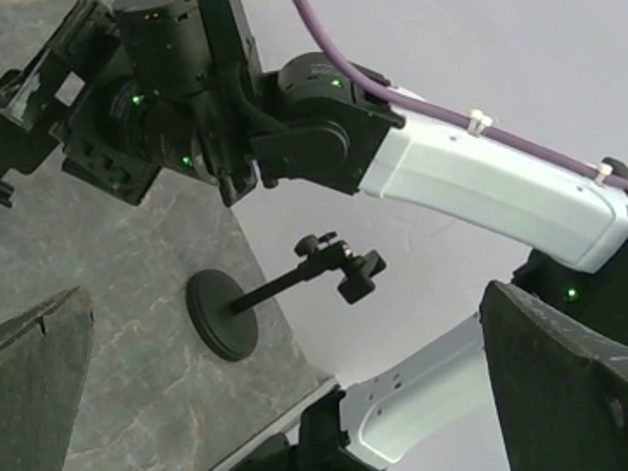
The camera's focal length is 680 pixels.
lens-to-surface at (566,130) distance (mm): 825
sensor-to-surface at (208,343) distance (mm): 738
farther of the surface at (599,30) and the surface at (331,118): surface at (599,30)
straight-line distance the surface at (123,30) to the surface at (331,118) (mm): 124
